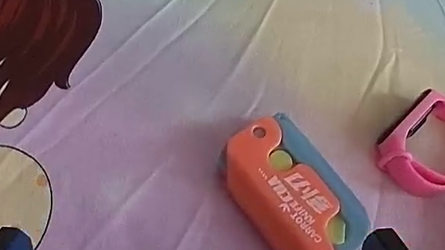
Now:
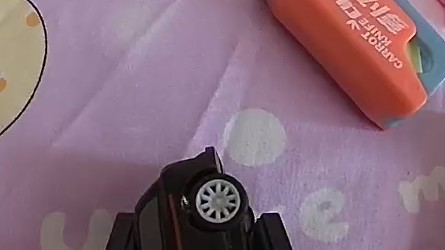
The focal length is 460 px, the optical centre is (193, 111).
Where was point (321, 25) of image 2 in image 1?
[259, 206]
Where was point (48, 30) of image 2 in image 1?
[53, 191]
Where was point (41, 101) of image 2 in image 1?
[46, 247]
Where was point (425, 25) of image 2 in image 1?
[351, 201]
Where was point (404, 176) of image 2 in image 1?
out of view
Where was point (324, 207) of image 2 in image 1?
out of view
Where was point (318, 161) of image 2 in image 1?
out of view
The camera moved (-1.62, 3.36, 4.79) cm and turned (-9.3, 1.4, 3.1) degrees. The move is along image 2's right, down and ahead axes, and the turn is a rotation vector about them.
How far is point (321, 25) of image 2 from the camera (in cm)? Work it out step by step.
Match in image 1: (259, 206)
Lens distortion: too large to triangulate
Depth ≈ 13.7 cm
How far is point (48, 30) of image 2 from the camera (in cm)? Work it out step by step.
Match in image 1: (53, 191)
Lens distortion: too large to triangulate
Depth ≈ 14.6 cm
